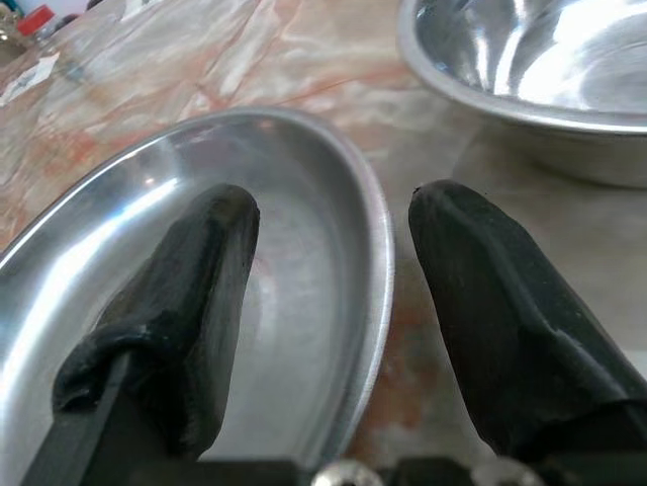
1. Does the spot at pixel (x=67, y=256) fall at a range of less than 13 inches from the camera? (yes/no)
Yes
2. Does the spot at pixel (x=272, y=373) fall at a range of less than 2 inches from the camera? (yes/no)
No
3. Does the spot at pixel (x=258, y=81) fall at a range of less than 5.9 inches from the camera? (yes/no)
No
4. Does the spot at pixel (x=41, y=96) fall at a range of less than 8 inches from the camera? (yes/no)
No
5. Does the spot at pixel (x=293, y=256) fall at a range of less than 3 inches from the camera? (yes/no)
No
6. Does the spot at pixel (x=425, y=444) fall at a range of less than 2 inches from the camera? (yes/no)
No
